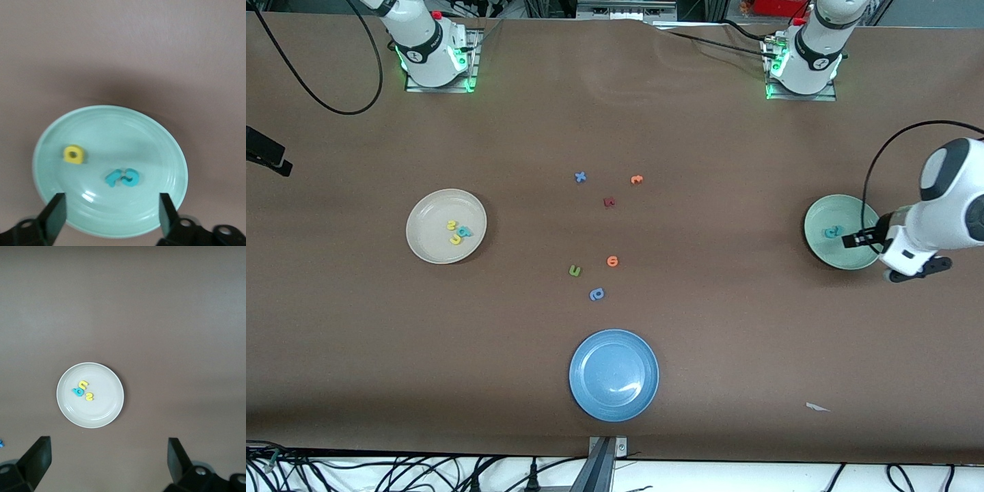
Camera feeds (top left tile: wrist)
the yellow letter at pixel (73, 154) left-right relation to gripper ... left
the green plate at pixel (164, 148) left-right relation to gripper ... right
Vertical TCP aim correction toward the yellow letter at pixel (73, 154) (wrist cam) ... up
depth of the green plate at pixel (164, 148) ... 25.1cm
